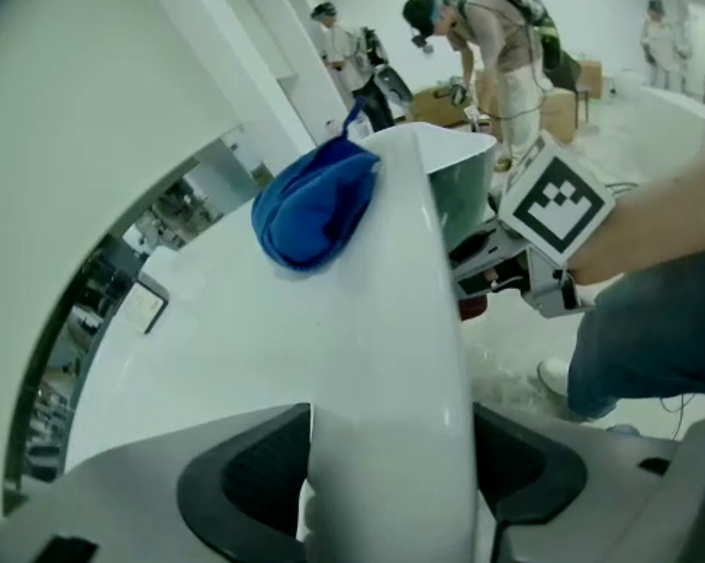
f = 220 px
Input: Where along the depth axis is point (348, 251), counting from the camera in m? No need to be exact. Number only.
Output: 0.12
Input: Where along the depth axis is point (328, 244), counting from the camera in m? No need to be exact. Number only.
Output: 0.12
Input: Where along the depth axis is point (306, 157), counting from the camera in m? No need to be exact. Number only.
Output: 0.15
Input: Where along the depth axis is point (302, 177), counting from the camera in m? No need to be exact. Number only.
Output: 0.14
